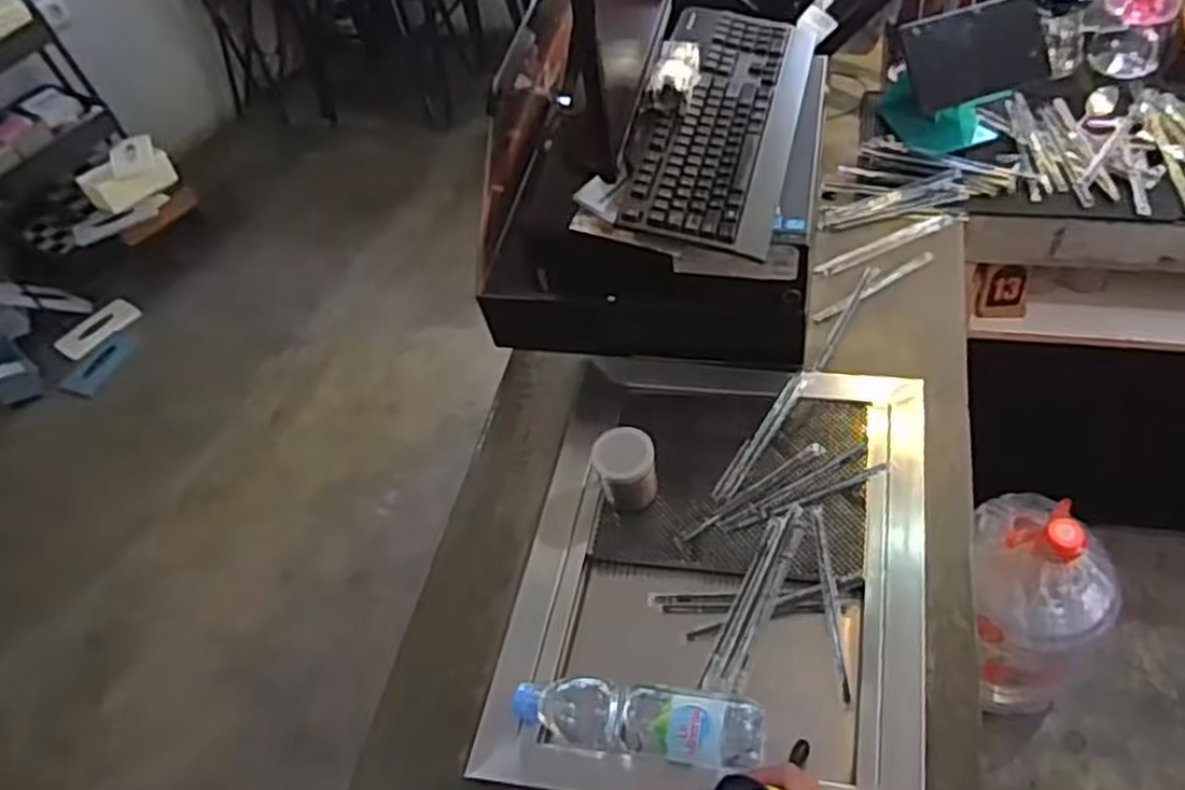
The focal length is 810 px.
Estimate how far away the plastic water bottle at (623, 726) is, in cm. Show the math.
Edge pixels: (513, 699), (763, 741)
Real size ≈ 24.6 cm
Apparent size = √((763 - 513)² + (741 - 699)²) = 254 px
Distance from the camera = focal length × real size / apparent size = 810 × 24.6 / 254 = 78.4 cm
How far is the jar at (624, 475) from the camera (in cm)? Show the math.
Edge pixels: (624, 426), (624, 513)
Real size ≈ 9.9 cm
Apparent size = 513 - 426 = 87 px
Distance from the camera = focal length × real size / apparent size = 810 × 9.9 / 87 = 92.2 cm
